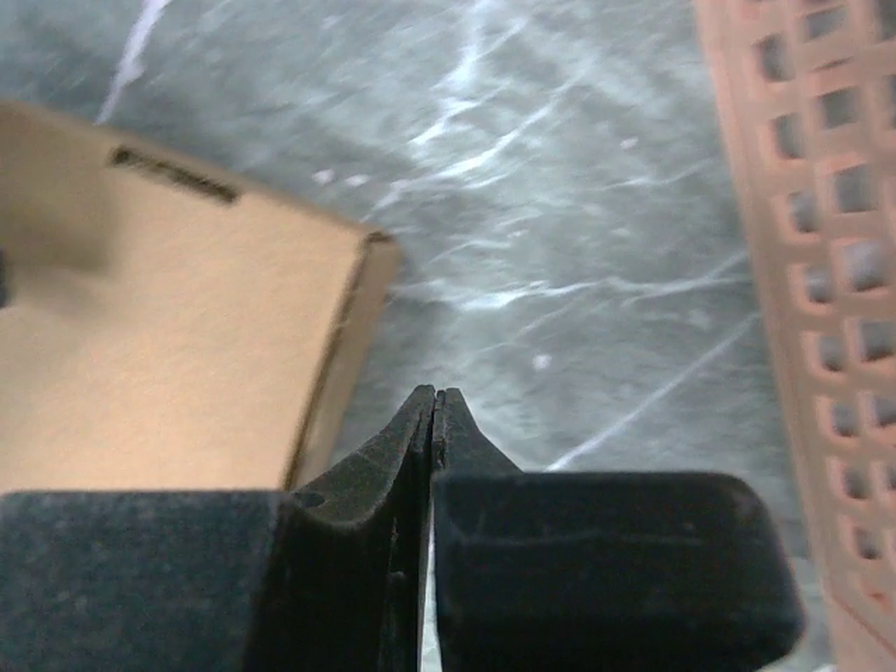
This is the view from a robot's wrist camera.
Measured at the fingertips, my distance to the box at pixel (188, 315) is 2.6 in.
